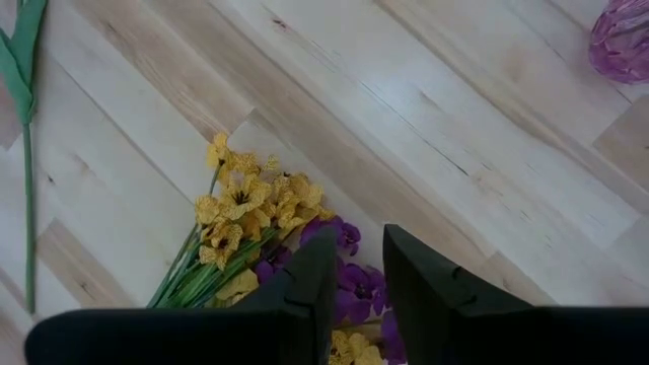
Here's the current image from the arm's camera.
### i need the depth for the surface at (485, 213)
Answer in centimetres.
~21.9 centimetres

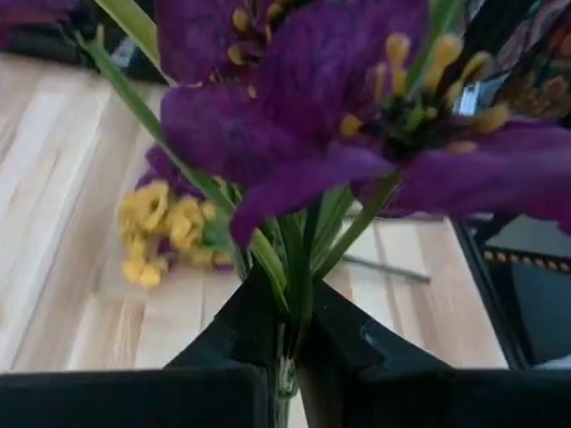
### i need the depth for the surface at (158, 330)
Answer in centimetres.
~30.1 centimetres

